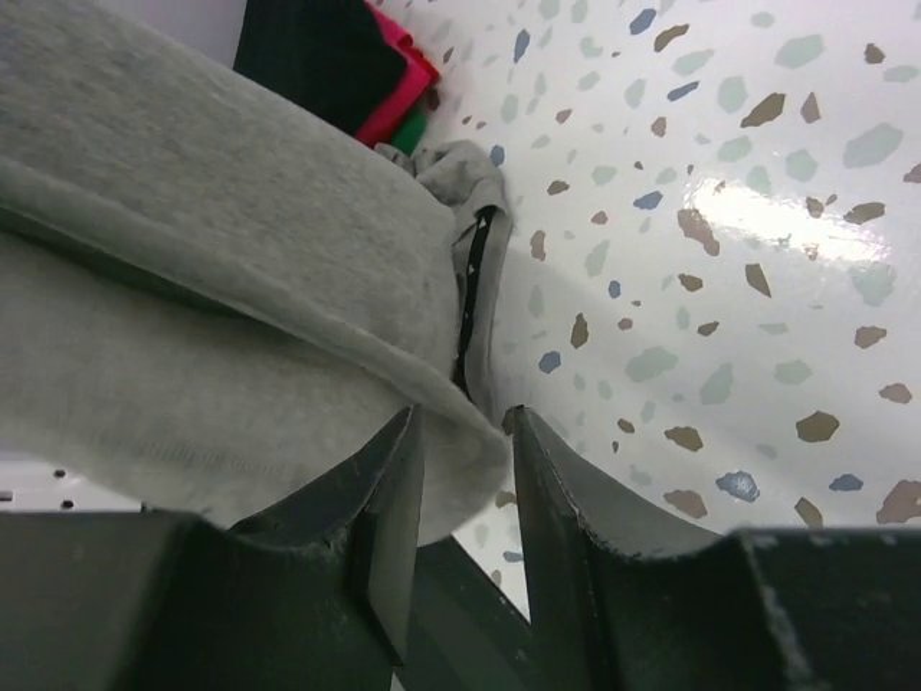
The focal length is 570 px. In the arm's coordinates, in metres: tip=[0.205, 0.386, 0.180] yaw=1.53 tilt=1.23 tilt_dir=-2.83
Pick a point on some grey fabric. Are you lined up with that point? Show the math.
Grey fabric: at (455, 172)
Spot straight below the gripper: (712, 443)
Gap right in the image ≈ -0.139 m
Gap up in the image ≈ 0.179 m
Image right, in the arm's axes = (cos(yaw), sin(yaw)) = (cos(1.53), sin(1.53)) = (0.041, 0.999)
Image up, in the arm's axes = (-sin(yaw), cos(yaw)) = (-0.999, 0.041)
Move = gap right × image right + gap up × image up = -0.139 × (0.041, 0.999) + 0.179 × (-0.999, 0.041) = (-0.185, -0.132) m
New position = tip + move = (0.205, 0.386) + (-0.185, -0.132) = (0.020, 0.254) m
Length of the move = √((-0.185)² + (-0.132)²) = 0.227 m
Lined up (within 0.02 m)? 0.227 ≥ 0.02, so no
